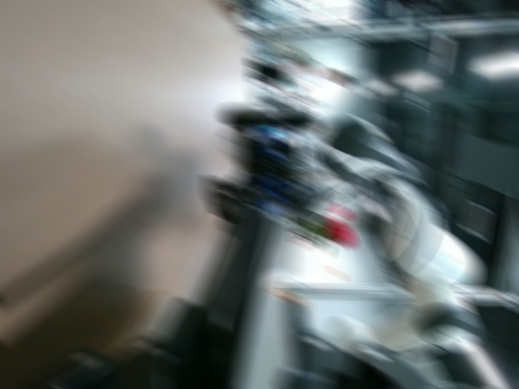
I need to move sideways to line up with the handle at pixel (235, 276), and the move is 4 mm to the left.
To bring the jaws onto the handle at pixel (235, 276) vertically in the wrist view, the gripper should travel 18 mm up.
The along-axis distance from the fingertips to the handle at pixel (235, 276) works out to 12 mm.
